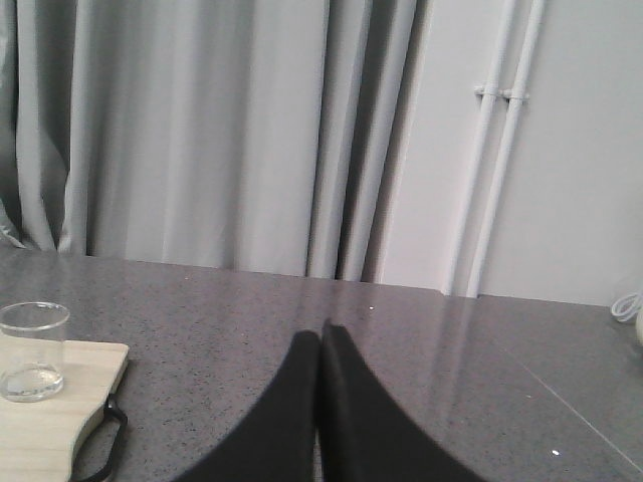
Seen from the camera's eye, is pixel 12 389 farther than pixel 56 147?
No

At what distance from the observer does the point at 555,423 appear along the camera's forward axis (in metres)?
0.495

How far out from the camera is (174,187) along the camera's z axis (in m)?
0.766

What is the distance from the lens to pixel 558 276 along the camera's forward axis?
912mm

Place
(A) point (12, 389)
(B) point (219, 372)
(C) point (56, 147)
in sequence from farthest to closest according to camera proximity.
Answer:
(C) point (56, 147) → (B) point (219, 372) → (A) point (12, 389)

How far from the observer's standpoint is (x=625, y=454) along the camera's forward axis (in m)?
0.460

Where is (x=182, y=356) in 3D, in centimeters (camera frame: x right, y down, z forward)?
(-14.6, 13.0, 50.6)

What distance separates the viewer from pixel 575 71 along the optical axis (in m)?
0.824

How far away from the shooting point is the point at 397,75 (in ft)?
2.579

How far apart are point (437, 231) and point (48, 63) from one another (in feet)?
2.130

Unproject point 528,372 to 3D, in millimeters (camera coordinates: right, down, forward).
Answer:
(248, 173, 603)

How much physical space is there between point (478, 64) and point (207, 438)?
2.251ft

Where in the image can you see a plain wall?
(583, 151)

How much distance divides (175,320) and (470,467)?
359 millimetres

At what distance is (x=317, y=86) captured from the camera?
2.476ft

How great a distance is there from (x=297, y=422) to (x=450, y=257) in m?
0.814

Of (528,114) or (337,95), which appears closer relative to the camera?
(337,95)

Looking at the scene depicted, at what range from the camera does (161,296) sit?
2.145 feet
